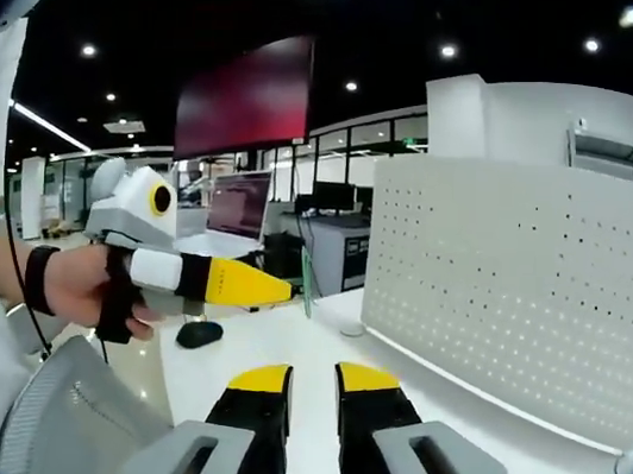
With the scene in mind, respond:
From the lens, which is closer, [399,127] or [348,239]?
[348,239]

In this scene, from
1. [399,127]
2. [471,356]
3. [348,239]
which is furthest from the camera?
[399,127]

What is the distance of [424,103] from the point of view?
10.557 feet

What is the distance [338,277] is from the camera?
2425 millimetres

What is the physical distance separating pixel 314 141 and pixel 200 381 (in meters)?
5.62

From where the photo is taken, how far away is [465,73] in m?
2.15

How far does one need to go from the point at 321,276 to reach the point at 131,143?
5.55 metres

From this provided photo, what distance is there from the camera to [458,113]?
216.9 cm

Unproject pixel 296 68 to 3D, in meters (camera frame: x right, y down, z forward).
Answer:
(-0.051, -0.461, 0.571)

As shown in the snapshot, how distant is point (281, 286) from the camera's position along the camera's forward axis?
0.458ft

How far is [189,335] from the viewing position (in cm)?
41.2

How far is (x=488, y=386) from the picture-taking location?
28.4 cm

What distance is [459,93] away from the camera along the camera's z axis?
82.81 inches

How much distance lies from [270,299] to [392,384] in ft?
0.27

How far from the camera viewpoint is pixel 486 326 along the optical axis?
306 millimetres

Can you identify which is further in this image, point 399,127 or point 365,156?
point 365,156

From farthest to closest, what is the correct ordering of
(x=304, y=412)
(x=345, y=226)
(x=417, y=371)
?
1. (x=345, y=226)
2. (x=417, y=371)
3. (x=304, y=412)

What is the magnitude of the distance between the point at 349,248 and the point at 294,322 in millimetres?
1870

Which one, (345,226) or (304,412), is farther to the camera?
(345,226)

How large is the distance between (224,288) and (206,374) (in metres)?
0.32

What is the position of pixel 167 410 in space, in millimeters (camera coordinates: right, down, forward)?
(-212, 243, 245)

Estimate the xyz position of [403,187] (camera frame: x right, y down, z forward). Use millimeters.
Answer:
(159, -92, 435)

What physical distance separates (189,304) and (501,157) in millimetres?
2959
